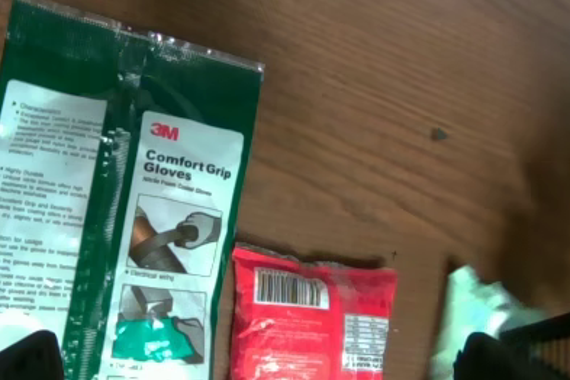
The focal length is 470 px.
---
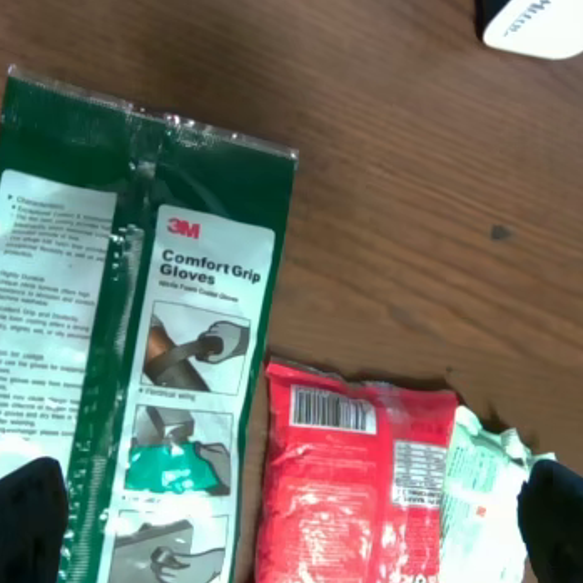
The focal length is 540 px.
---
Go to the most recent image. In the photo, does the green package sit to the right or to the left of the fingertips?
left
